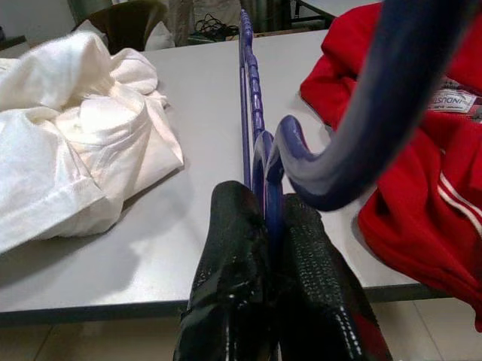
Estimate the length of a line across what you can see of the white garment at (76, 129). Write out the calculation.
Real size ≈ 16.5 cm
Endpoints: (58, 40), (97, 232)
Apparent size = √((97 - 58)² + (232 - 40)²) = 196 px
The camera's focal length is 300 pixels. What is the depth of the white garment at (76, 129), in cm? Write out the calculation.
Distance from the camera = focal length × real size / apparent size = 300 × 16.5 / 196 = 25.3 cm
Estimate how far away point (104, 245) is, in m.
0.223
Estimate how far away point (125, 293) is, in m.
0.190
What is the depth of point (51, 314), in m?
0.188
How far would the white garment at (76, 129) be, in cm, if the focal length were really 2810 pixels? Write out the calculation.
Distance from the camera = focal length × real size / apparent size = 2810 × 16.5 / 196 = 236.6 cm
